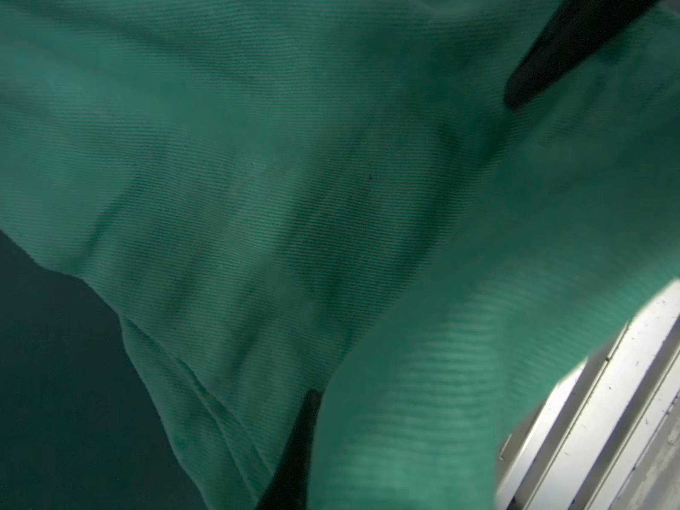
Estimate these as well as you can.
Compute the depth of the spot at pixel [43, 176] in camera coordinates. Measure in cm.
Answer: 11.9 centimetres
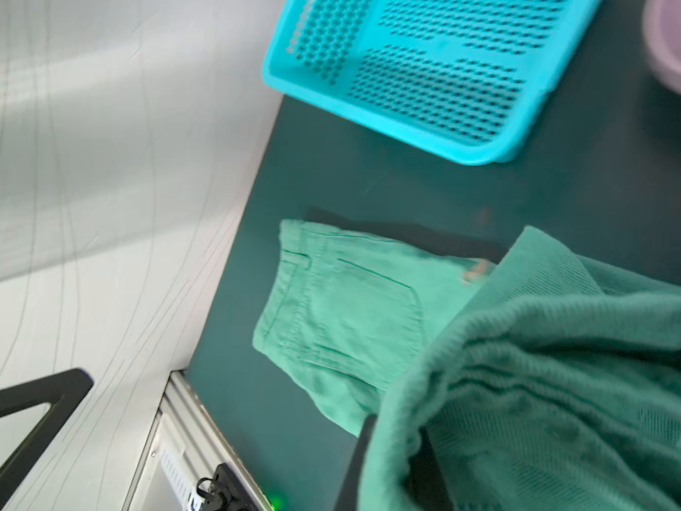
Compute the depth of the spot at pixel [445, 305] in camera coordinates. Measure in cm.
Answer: 31.8 centimetres
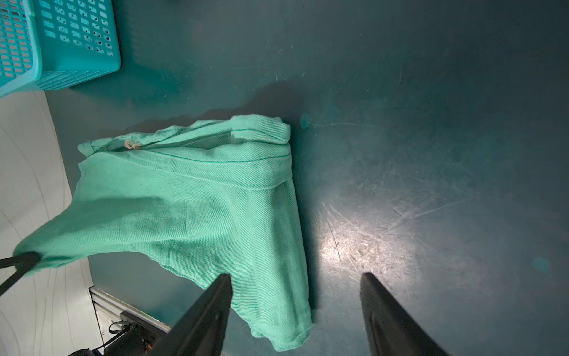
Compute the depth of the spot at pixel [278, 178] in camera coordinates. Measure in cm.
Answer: 19.7 centimetres
